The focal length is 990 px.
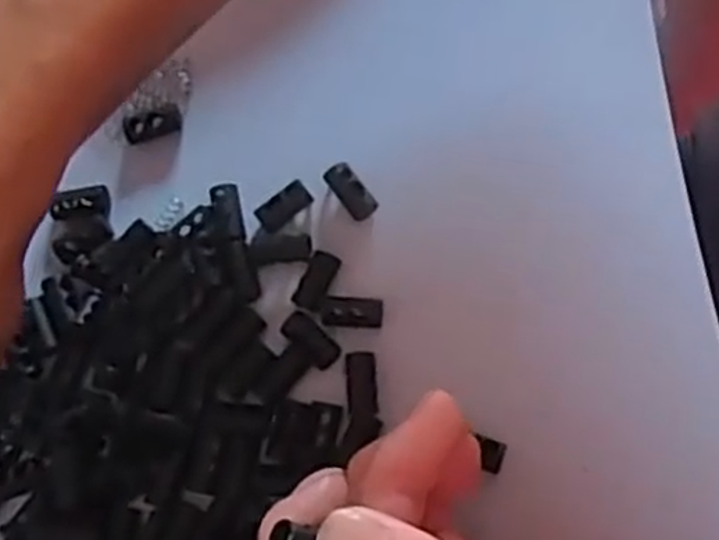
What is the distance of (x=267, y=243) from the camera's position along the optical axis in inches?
11.94

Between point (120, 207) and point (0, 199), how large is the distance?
3.92 inches

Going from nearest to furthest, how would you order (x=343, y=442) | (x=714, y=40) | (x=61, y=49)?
(x=61, y=49)
(x=343, y=442)
(x=714, y=40)

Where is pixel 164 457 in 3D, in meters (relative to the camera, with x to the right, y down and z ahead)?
(-0.057, 0.054, 0.292)

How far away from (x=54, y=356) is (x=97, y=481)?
43mm

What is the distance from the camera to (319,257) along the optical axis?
11.82 inches

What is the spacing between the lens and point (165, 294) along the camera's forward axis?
1.001 feet

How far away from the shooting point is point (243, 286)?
304 millimetres

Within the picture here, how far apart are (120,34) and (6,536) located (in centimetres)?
15.9

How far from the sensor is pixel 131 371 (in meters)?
0.299

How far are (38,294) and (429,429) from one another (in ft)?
0.452

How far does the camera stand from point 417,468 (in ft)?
0.776

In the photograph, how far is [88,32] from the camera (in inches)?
8.44

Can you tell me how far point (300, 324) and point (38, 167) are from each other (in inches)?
3.95

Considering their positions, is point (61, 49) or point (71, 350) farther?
point (71, 350)

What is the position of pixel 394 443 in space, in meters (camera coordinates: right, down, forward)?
(0.009, 0.041, 0.238)

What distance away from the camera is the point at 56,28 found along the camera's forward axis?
21.4 centimetres

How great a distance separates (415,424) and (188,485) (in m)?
0.086

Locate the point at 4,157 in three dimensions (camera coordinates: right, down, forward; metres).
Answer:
(-0.076, -0.024, 0.214)

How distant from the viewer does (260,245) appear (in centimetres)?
30.3

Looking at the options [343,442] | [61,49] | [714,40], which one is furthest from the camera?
[714,40]
